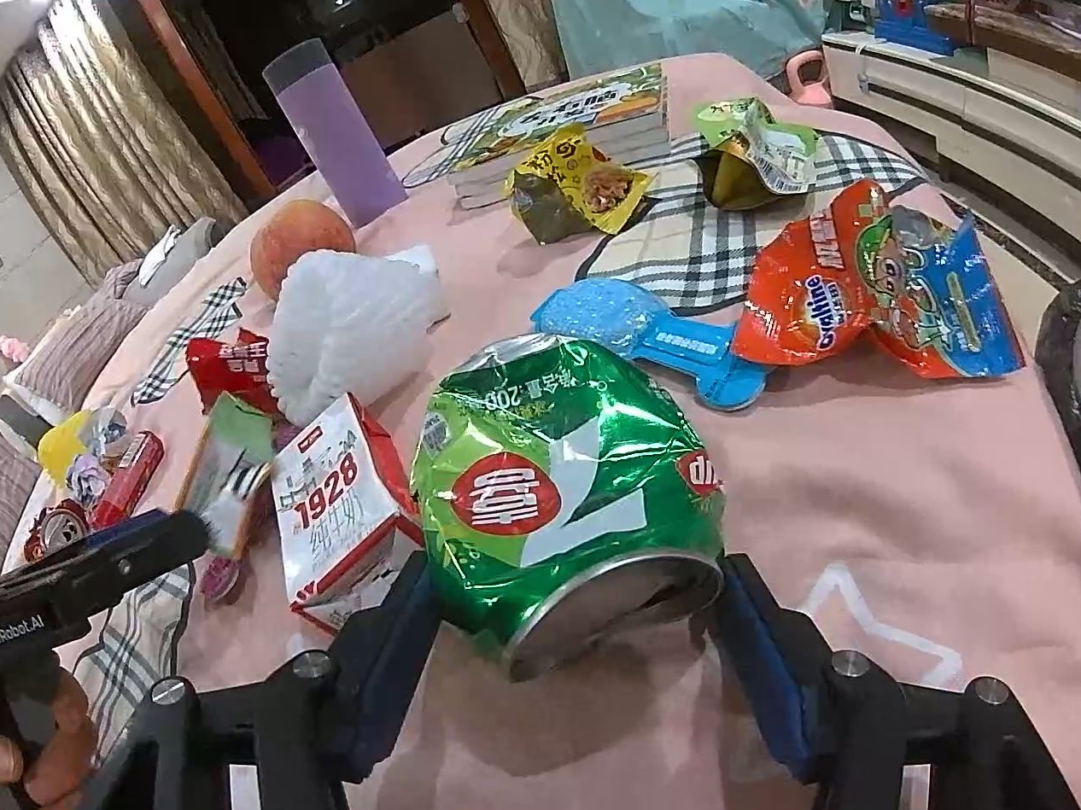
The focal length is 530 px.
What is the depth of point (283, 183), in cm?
239.4
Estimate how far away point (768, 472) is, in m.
0.14
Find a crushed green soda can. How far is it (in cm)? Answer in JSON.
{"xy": [566, 487], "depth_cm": 10.8}
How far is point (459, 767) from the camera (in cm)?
11.2
